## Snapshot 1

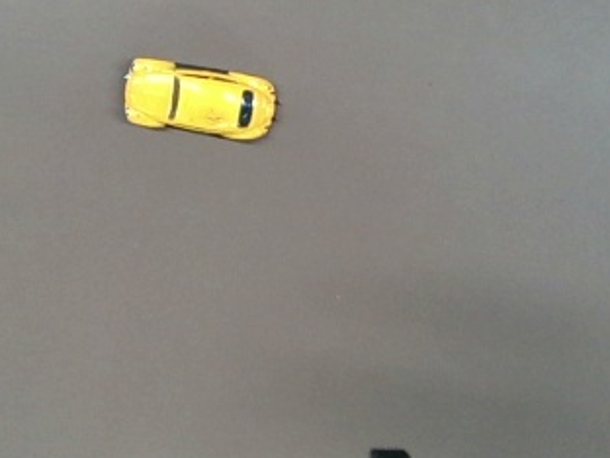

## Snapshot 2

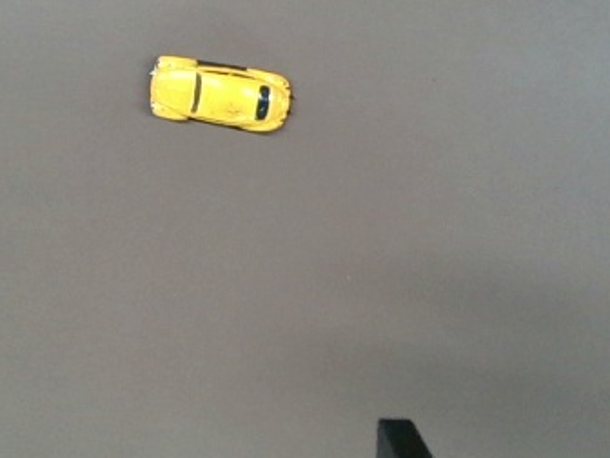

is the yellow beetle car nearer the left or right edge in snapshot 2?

left

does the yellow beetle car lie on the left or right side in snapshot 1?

left

